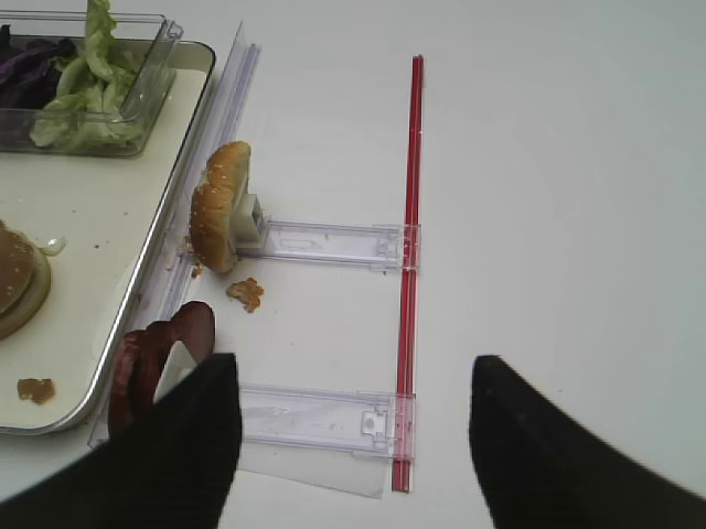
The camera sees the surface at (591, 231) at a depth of 40.6 cm.
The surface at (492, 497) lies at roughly 10.4 cm from the camera.
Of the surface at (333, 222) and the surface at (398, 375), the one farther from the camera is the surface at (333, 222).
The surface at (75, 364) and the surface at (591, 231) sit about 37.2 cm from each other.
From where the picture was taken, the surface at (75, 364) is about 34.9 cm away.
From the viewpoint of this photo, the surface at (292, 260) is 39.5 cm away.
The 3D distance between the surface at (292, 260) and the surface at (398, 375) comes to 11.5 cm.
